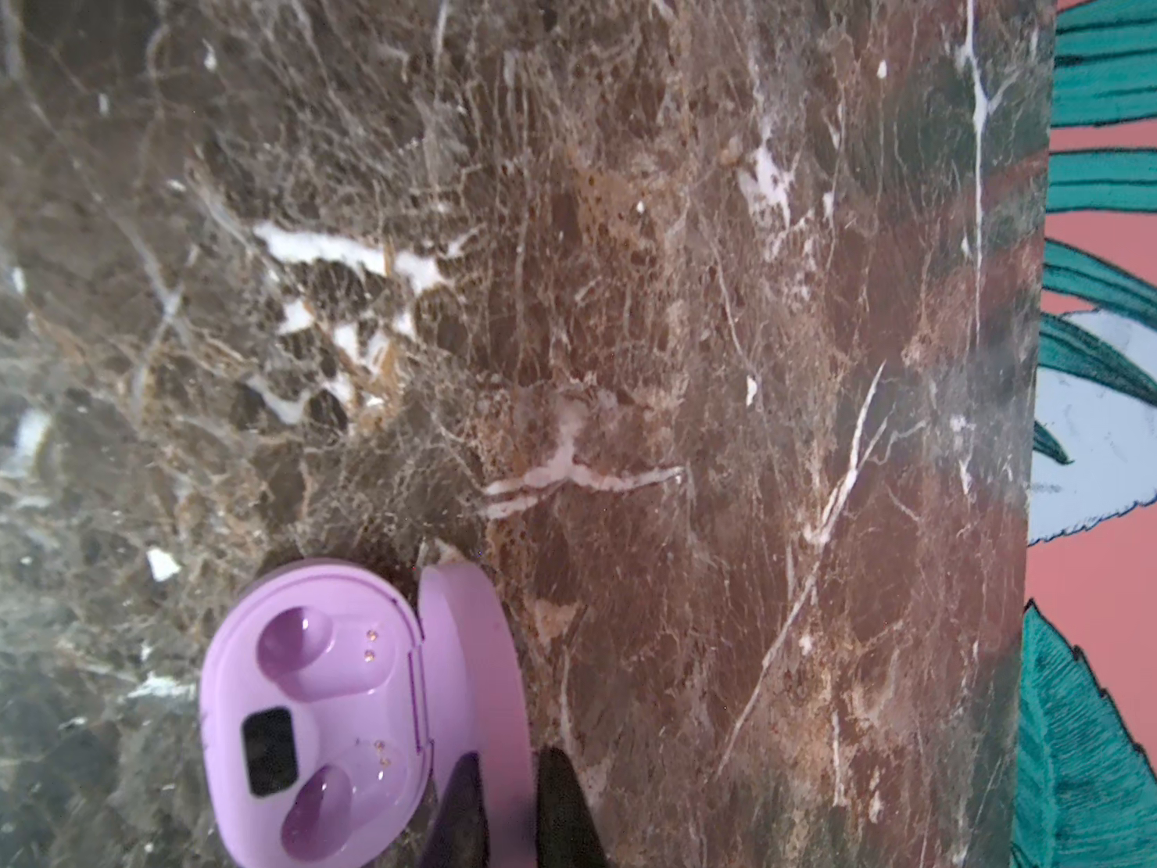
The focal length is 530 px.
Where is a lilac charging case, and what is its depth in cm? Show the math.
Location: (350, 697)
Opposite edges: (367, 571), (367, 862)
Size in the image = 862 - 571 = 291 px
Real size ≈ 5.6 cm
Depth = focal length · real size / size in the image = 530 · 5.6 / 291 = 10.2 cm
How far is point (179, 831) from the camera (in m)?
0.106
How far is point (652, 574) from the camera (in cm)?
16.6
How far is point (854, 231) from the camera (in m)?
0.204
